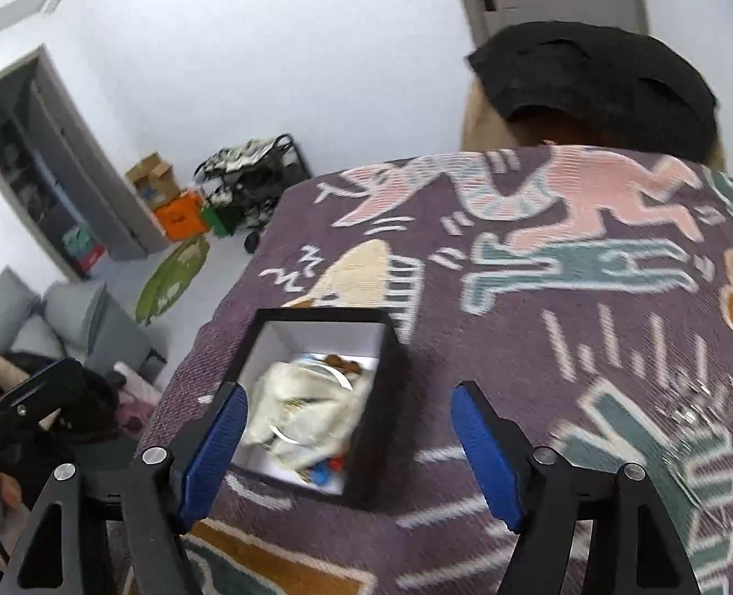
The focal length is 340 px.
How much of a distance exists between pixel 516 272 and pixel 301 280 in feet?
0.675

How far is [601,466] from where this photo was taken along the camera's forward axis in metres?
0.148

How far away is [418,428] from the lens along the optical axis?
0.206 metres

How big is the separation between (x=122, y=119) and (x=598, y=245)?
2.643 metres

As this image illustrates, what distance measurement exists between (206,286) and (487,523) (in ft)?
6.182

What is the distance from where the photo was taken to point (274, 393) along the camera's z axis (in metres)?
0.191

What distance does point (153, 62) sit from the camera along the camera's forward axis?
1.336 meters

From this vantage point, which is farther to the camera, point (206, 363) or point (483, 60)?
point (483, 60)

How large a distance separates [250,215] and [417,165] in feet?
5.659

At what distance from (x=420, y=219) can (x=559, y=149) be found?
0.185m

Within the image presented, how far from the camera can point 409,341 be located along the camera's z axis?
0.255 m

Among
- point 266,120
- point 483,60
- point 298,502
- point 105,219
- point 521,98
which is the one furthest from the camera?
point 105,219

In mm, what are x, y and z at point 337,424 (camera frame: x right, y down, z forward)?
(-14, 65, 165)

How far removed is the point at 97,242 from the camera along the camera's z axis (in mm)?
2622

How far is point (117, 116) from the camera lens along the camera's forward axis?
1.643 metres

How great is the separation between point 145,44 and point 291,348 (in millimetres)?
2168

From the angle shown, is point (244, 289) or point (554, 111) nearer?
point (244, 289)

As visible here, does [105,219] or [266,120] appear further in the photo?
[105,219]

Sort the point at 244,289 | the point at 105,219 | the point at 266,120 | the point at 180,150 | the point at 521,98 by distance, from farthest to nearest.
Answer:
1. the point at 105,219
2. the point at 180,150
3. the point at 266,120
4. the point at 521,98
5. the point at 244,289

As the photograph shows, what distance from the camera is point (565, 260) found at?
25.8cm

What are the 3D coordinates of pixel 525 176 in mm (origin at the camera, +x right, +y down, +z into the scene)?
(177, -134, 332)

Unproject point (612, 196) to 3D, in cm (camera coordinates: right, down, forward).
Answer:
(26.7, -10.8, 28.4)

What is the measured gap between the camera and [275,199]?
5.783ft
